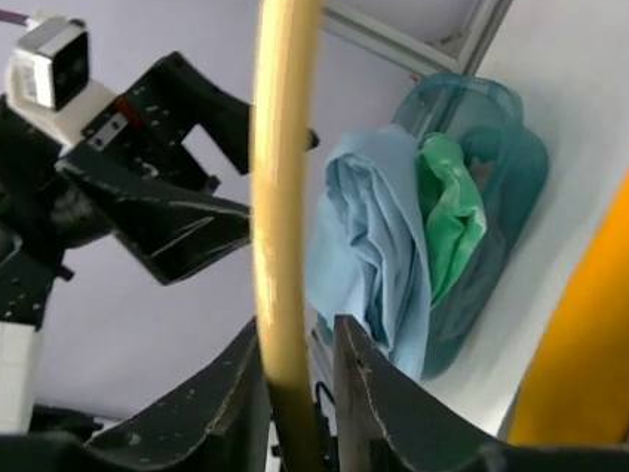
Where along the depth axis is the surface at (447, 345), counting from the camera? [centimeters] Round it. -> 62
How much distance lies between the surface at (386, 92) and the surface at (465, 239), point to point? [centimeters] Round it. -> 36
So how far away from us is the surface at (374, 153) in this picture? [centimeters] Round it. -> 52
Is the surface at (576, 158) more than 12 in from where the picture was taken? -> Yes
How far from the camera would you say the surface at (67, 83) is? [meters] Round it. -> 0.35
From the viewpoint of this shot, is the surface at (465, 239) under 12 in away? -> No
